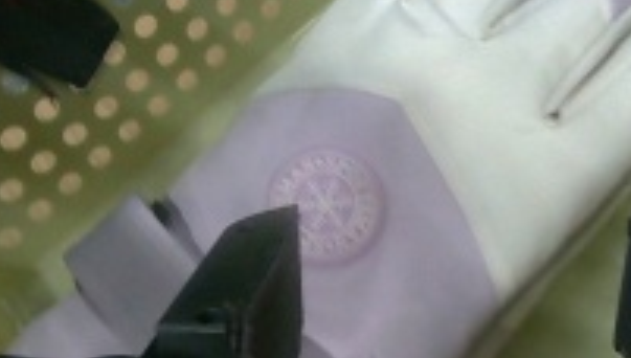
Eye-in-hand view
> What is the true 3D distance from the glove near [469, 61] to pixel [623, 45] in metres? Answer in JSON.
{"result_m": 0.042}
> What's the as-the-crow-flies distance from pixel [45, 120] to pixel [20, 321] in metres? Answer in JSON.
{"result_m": 0.079}
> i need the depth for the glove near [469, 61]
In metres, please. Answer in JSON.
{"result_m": 0.179}
